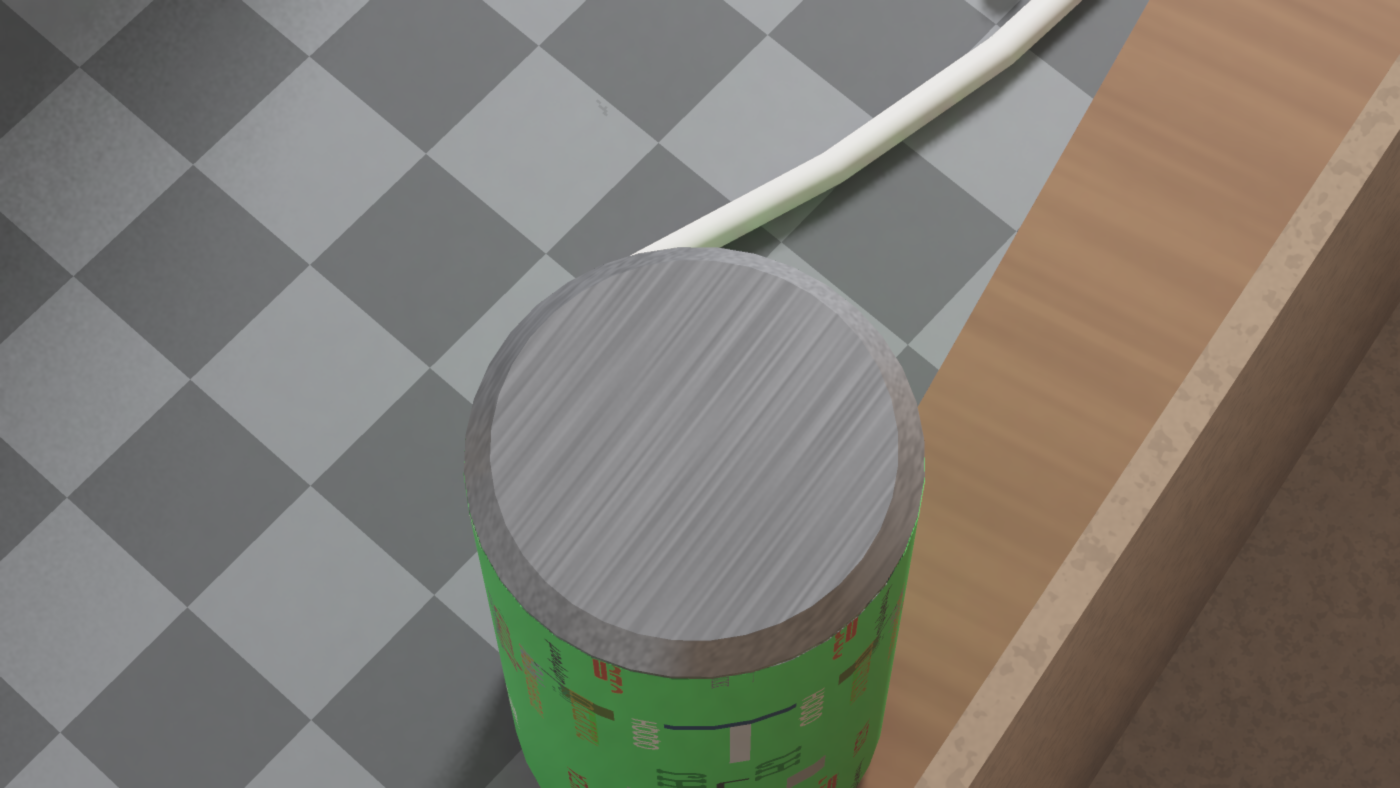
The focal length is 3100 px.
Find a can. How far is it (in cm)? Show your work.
Position in the image: (695, 524)
Opposite edges: (470, 517), (918, 517)
Size in the image = 918 - 470 = 448 px
Physical size ~ 6.3 cm
Distance from the camera = focal length * physical size / size in the image = 3100 * 6.3 / 448 = 43.6 cm
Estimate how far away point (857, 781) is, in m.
0.537
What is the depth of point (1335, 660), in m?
0.551
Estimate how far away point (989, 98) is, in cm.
59.8
